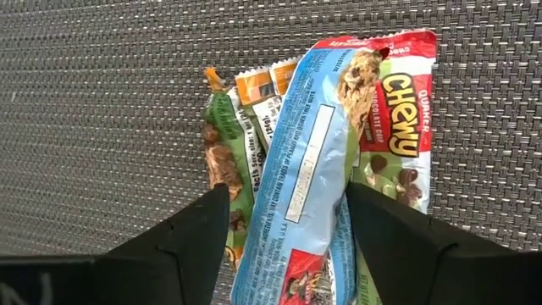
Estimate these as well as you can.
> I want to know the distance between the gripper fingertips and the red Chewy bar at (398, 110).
0.053 m
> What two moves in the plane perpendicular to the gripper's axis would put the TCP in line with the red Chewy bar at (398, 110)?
right by 0.041 m / up by 0.032 m
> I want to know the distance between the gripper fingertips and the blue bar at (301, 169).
0.014 m
